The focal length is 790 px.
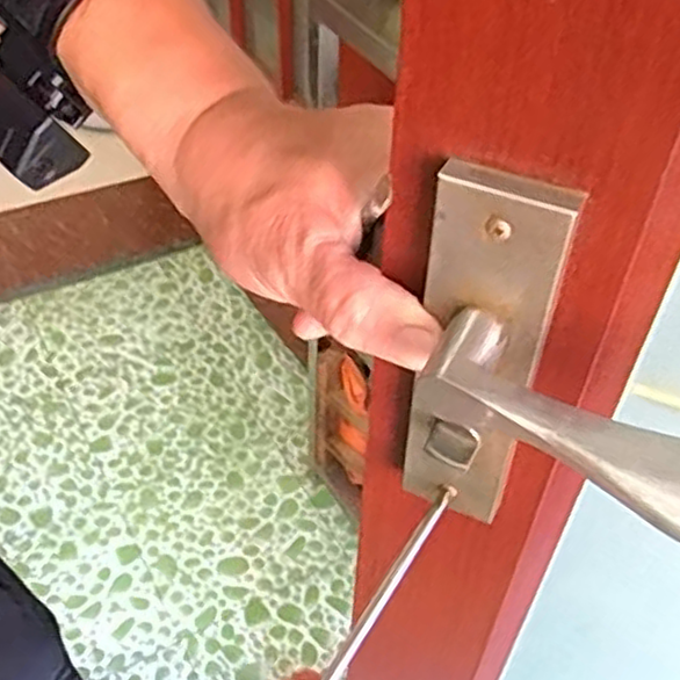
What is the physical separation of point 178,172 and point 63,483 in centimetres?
116.3

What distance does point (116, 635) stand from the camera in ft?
3.835

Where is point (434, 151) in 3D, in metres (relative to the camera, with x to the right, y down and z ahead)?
(0.027, -0.054, 0.231)

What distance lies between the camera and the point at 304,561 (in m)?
1.260

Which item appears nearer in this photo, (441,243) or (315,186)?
(441,243)

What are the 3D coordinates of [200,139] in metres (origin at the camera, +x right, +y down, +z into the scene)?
(-0.052, -0.074, 0.300)

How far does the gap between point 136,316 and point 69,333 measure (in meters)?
0.134

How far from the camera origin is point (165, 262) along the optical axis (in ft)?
5.649

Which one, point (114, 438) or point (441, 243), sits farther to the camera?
point (114, 438)

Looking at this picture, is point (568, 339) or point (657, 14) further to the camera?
point (568, 339)

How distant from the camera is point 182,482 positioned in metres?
1.347

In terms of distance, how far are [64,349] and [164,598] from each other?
0.571 metres

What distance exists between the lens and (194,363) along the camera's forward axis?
1.532 meters

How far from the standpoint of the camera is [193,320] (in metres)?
1.619

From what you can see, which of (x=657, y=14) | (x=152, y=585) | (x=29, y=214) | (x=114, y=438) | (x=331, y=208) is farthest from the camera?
(x=29, y=214)

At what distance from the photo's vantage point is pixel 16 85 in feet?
1.102

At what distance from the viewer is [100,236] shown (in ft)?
5.744

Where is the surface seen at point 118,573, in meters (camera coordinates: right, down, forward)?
(-0.348, 0.369, 1.234)

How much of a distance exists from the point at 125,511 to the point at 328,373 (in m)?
0.448

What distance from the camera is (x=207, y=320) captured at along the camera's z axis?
1.617m

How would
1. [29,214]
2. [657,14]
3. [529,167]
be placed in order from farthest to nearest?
[29,214]
[529,167]
[657,14]

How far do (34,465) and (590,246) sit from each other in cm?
130.7

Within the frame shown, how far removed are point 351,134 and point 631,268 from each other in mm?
108
